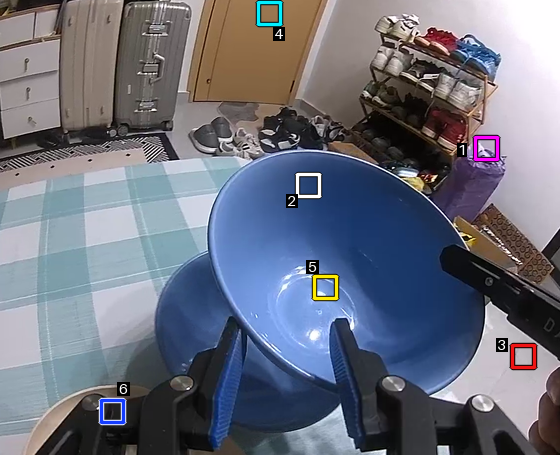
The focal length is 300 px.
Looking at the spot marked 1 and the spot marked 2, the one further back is the spot marked 1.
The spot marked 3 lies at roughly 127.4cm from the camera.
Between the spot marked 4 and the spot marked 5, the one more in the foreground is the spot marked 5.
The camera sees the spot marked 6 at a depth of 6.2cm.
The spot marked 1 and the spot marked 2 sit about 189.4cm from each other.
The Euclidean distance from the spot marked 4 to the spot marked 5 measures 294.9cm.
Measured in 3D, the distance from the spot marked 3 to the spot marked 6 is 209.3cm.
